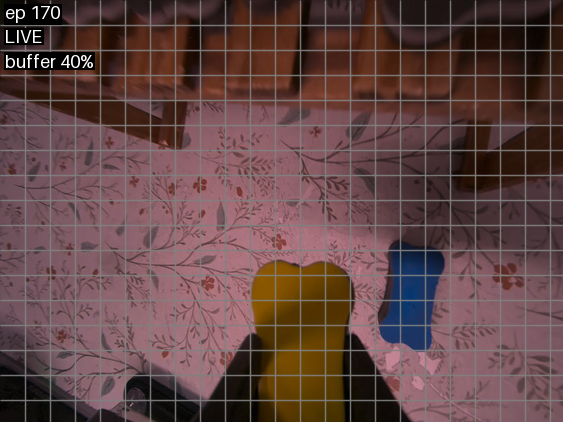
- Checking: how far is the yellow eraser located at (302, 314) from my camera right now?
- 9.0 centimeters.
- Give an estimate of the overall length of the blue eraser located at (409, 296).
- 6.8 centimeters.
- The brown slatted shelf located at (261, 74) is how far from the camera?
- 7.0 centimeters.
